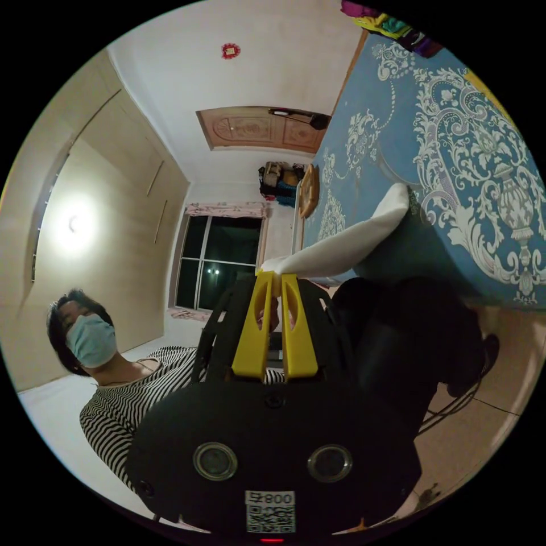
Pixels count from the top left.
**Question:** Guess how far the spot at pixel [290, 202] is from the lens.
A: 1743 cm
B: 473 cm
C: 908 cm
D: 3345 cm
**Answer:** B: 473 cm

**Question:** Please give distance of the spot at pixel [359, 180] from the spot at pixel [290, 202].
A: 449 cm
B: 215 cm
C: 103 cm
**Answer:** A: 449 cm

**Question:** Need the closer of the spot at pixel [166, 233] and the spot at pixel [201, 294] to the camera.
A: the spot at pixel [201, 294]
B: the spot at pixel [166, 233]
**Answer:** B: the spot at pixel [166, 233]

**Question:** Quick check: how far is the spot at pixel [201, 294] from the spot at pixel [156, 294]?
A: 66 cm
B: 44 cm
C: 102 cm
D: 155 cm
**Answer:** D: 155 cm

**Question:** Say whether the spot at pixel [156, 294] is located less than 600 cm from the camera that shot this.
A: Yes
B: No
**Answer:** A: Yes

